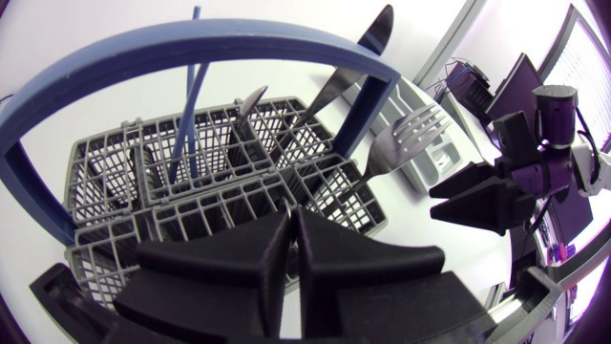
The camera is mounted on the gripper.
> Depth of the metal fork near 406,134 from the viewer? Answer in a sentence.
Its depth is about 11.8 centimetres.
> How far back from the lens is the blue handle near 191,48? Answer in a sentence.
That's 4.8 centimetres.
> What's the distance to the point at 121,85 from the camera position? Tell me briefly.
Approximately 29.5 centimetres.
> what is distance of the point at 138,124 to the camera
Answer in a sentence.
The depth is 13.2 centimetres.
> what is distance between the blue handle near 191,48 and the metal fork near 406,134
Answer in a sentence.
I'd say 11.9 centimetres.
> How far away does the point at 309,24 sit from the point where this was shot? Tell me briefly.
Estimated at 60.2 centimetres.
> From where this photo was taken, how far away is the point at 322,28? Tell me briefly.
Looks like 63.6 centimetres.
